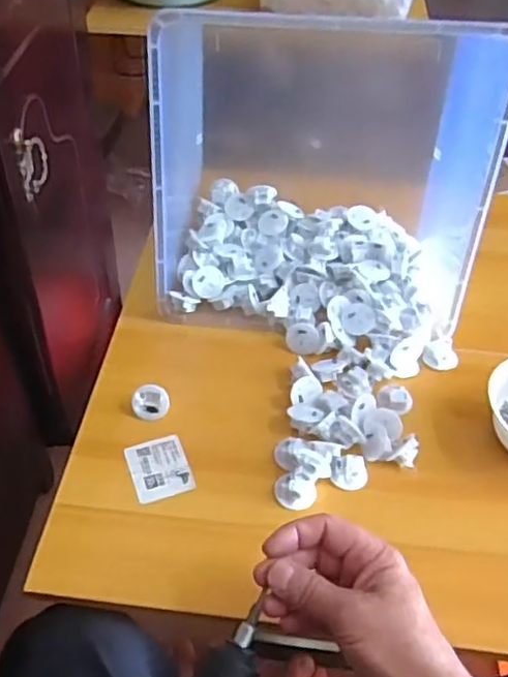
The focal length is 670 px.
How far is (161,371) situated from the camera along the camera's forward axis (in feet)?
2.123

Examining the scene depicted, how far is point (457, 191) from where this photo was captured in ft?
2.140

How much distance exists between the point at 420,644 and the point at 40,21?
29.04 inches

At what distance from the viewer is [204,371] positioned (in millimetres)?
652

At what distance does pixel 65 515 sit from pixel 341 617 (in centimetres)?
24.8

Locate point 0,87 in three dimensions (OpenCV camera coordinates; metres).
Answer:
(-0.259, -0.257, 0.682)

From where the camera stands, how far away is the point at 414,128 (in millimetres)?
713

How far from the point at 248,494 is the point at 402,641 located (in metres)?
0.201

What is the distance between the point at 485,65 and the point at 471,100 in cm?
4.0

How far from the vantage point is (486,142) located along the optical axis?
0.582m

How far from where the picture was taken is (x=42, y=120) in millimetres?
805

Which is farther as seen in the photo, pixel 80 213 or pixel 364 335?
pixel 80 213

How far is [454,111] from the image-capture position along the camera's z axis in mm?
658

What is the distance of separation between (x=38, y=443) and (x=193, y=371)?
16.03 inches

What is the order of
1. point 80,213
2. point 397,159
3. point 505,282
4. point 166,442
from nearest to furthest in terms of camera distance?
1. point 166,442
2. point 397,159
3. point 505,282
4. point 80,213

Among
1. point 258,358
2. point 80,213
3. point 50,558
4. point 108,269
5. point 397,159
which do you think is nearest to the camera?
point 50,558

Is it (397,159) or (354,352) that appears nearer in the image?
(354,352)

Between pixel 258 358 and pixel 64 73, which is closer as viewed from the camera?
pixel 258 358

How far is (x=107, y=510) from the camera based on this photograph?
0.547m

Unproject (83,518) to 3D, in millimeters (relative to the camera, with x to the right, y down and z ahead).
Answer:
(-138, 145, 539)

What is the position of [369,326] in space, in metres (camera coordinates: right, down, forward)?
(0.114, -0.012, 0.671)

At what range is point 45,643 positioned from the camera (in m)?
0.465

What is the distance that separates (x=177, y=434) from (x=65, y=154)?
49.4cm
